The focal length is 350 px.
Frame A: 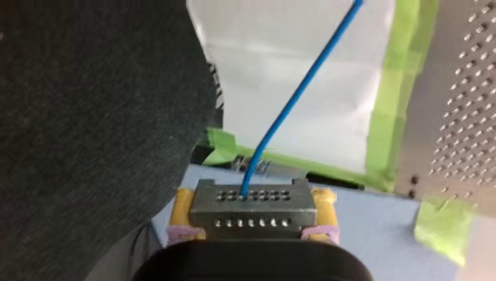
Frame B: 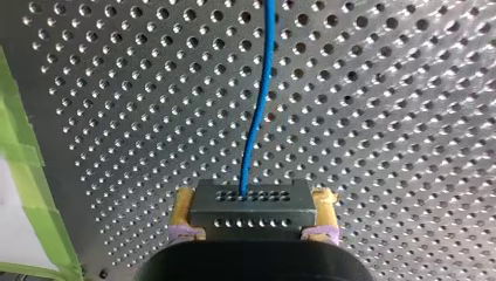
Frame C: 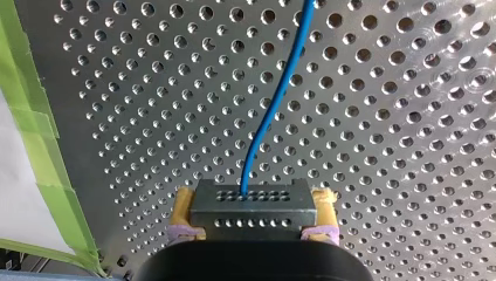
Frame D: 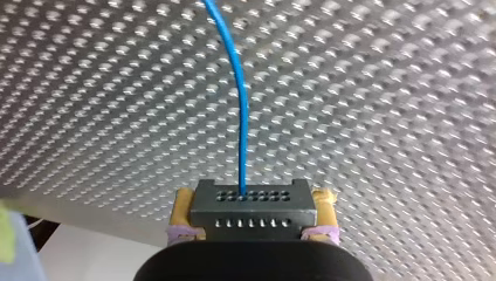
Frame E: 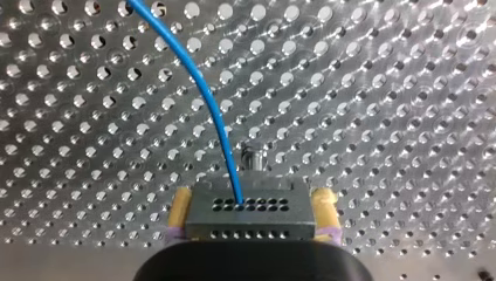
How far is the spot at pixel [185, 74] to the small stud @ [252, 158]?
It comes to 7.4 cm.

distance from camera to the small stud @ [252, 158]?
Maybe 25.1 cm.

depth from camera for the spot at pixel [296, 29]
21.6 cm or so.

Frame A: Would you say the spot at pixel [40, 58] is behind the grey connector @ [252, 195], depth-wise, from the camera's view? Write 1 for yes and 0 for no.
1

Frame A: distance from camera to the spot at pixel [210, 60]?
Approximately 59.0 cm.

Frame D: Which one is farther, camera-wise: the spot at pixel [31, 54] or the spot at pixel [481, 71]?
It's the spot at pixel [31, 54].

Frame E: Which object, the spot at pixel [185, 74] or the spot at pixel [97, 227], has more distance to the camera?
the spot at pixel [97, 227]

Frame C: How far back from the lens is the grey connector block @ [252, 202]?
11.4 cm from the camera.

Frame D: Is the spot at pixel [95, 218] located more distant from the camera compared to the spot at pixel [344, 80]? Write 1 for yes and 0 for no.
1

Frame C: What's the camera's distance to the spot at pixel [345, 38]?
Depth: 21.8 cm.

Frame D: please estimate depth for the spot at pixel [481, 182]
30.0 cm or so.

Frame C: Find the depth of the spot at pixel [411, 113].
The camera is 23.9 cm from the spot at pixel [411, 113].

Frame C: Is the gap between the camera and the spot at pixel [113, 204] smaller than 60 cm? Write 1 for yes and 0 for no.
1

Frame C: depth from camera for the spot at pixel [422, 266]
32.1 cm.

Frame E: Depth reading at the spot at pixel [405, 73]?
22.7 cm.

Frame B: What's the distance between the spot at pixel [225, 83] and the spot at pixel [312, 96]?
Roughly 7.1 cm.

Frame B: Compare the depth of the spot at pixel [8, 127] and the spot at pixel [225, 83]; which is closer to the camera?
The spot at pixel [225, 83], I think.

